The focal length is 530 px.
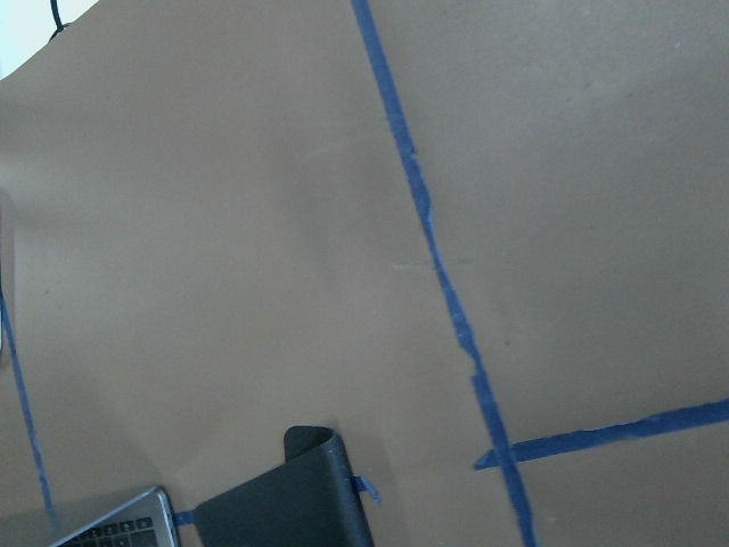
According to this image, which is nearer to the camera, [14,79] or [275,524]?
[275,524]

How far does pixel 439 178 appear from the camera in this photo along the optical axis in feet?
1.000

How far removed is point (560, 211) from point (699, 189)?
0.063 m

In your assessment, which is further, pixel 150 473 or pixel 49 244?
pixel 49 244

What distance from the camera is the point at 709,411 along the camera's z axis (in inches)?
9.86

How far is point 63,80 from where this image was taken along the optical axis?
437 mm

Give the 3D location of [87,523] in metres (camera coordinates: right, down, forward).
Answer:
(-0.179, 0.161, 0.336)

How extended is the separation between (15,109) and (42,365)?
22.6 cm

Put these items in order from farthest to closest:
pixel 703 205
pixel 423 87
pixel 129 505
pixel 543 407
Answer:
pixel 129 505 > pixel 423 87 > pixel 543 407 > pixel 703 205

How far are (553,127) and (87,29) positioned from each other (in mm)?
376

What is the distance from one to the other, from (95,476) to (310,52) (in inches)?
14.52

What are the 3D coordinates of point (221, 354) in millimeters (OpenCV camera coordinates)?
(-102, 59, 372)

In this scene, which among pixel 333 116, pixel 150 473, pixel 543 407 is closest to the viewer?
pixel 543 407

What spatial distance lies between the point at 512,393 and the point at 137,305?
0.933 ft

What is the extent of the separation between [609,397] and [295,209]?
21.5 cm

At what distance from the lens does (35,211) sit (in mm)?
454

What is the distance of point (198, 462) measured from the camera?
1.251 feet

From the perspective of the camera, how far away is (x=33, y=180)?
0.455 metres

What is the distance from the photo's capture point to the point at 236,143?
36.4 cm

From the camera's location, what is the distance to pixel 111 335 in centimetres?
41.8

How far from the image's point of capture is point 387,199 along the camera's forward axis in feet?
1.044

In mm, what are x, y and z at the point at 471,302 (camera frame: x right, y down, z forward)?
(59, 17, 298)

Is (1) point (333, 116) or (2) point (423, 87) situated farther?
(1) point (333, 116)
